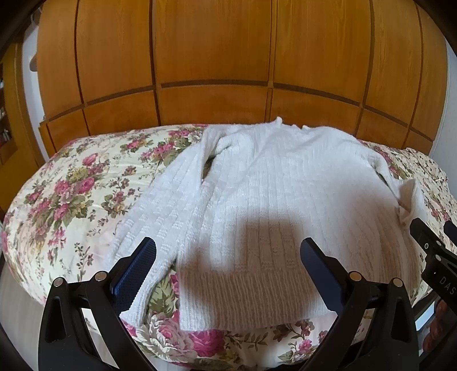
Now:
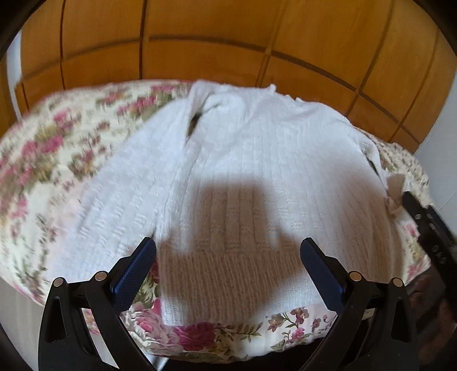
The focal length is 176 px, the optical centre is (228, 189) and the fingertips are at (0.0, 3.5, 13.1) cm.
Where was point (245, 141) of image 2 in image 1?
[251, 177]
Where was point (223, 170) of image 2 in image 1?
[233, 205]
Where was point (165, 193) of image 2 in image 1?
[185, 227]
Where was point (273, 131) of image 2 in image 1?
[278, 164]
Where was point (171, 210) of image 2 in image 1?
[190, 239]
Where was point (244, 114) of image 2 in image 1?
[253, 151]
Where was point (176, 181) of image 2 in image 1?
[194, 216]
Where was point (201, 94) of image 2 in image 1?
[212, 138]
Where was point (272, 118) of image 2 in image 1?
[278, 152]
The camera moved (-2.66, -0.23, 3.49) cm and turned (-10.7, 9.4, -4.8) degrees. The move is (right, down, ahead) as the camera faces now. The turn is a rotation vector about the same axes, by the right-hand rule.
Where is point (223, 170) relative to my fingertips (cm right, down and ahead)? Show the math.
In image 1: (233, 205)
Lens distortion: small
Without the rotation = (233, 205) rotated by (10.7, -9.4, 4.8) degrees = (204, 171)
Disparity in x = 204 - 223 = -19 px
Pixels from centre = 204 - 228 = -24 px
Depth = (focal length * move right - pixels from centre * move ahead) / disparity = (176 * (-2.66) - (-24) * 3.49) / (-19) = (-468.16 - (-83.76)) / (-19) = -384.4 / (-19) = 20.2 cm
Right of the camera = (x - centre x) * depth / focal length = (223 - 228) * 20.2 / 176 = -0.6 cm
Down from the camera = (y - centre y) * depth / focal length = (170 - 189) * 20.2 / 176 = -2.2 cm
From the fingertips = (right, down, depth) - fingertips = (-0.6, -2.2, 20.2) - (0.0, 3.5, 13.1) = (-0.6, -5.7, 7.1) cm
Between the fingers? no
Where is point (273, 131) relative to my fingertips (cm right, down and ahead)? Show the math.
In image 1: (278, 164)
Lens distortion: small
Without the rotation = (278, 164) rotated by (10.7, -9.4, 4.8) degrees = (253, 134)
Disparity in x = 253 - 273 = -20 px
Pixels from centre = 253 - 228 = 25 px
Depth = (focal length * move right - pixels from centre * move ahead) / disparity = (176 * (-2.66) - 25 * 3.49) / (-20) = (-468.16 - 87.25) / (-20) = -555.41 / (-20) = 27.8 cm
Right of the camera: about 7.5 cm
Down from the camera: about -9.7 cm
From the fingertips = (right, down, depth) - fingertips = (7.5, -9.7, 27.8) - (0.0, 3.5, 13.1) = (7.5, -13.2, 14.7) cm
Between the fingers? no
